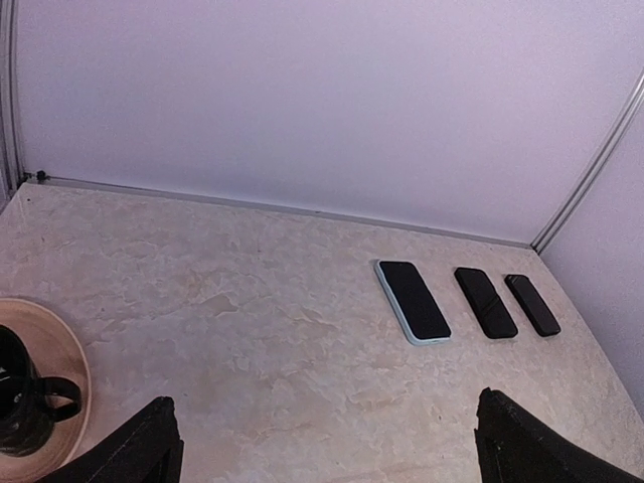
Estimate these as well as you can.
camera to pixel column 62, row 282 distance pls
approximately 33.1 cm
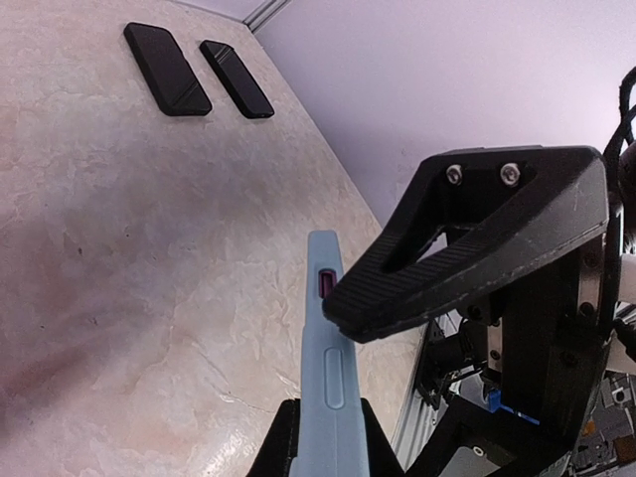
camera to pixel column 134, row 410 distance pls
approximately 18.1 cm
